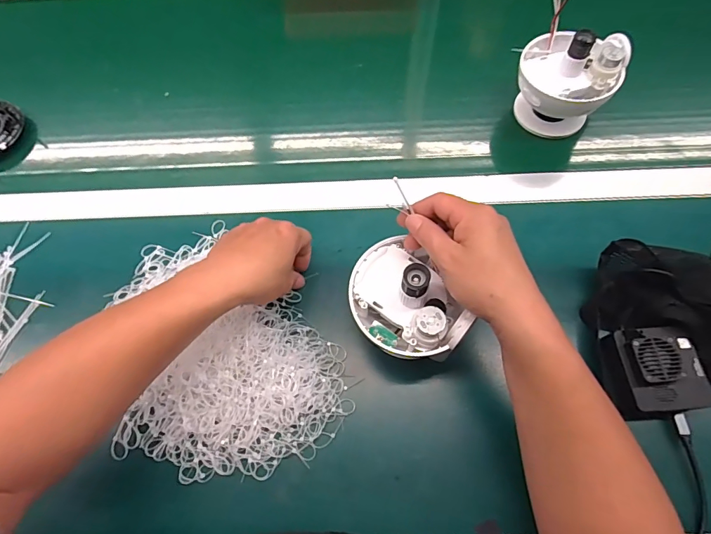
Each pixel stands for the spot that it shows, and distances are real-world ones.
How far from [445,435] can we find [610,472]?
152 mm

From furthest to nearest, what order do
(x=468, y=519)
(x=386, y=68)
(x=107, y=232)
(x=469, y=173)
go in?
1. (x=386, y=68)
2. (x=469, y=173)
3. (x=107, y=232)
4. (x=468, y=519)

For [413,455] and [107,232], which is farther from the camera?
[107,232]

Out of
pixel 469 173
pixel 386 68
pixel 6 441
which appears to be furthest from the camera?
pixel 386 68

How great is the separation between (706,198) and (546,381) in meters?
0.374

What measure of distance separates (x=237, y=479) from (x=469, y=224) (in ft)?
1.045

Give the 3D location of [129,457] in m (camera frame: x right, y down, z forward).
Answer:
(-0.221, 0.186, 0.406)

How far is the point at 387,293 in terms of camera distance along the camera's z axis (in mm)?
391

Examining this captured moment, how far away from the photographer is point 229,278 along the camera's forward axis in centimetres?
35.4

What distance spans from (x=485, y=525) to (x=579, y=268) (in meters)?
0.274

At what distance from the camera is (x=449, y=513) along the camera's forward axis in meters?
0.380

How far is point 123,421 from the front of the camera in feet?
1.354

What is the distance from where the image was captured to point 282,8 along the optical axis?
0.744m

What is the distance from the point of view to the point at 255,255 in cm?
37.1

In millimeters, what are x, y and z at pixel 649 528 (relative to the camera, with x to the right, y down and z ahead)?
(195, 174, 275)

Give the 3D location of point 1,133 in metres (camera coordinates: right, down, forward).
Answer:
(-0.486, -0.182, 0.567)

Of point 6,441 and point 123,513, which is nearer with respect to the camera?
point 6,441

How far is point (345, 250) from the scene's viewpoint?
488 mm

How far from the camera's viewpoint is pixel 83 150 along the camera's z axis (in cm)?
59.9

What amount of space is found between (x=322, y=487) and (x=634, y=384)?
304mm

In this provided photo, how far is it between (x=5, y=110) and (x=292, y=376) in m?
0.558

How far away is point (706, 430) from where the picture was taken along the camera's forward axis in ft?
1.391

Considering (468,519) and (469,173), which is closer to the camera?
(468,519)
